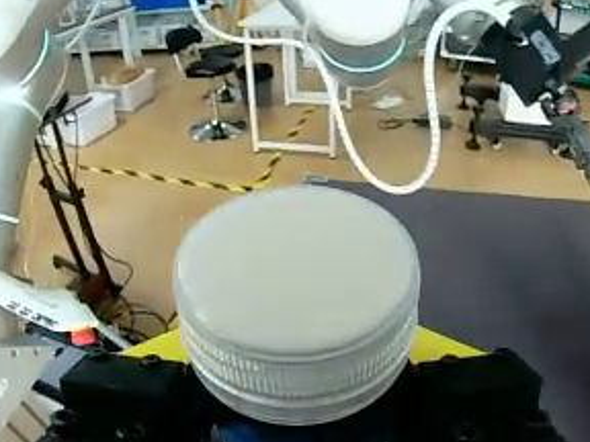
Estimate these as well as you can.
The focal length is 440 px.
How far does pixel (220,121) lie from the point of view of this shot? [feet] 8.6 feet.
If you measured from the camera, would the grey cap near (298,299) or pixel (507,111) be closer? The grey cap near (298,299).
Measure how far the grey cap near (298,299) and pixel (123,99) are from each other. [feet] 10.4 feet.
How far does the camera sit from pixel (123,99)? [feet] 9.4 feet.
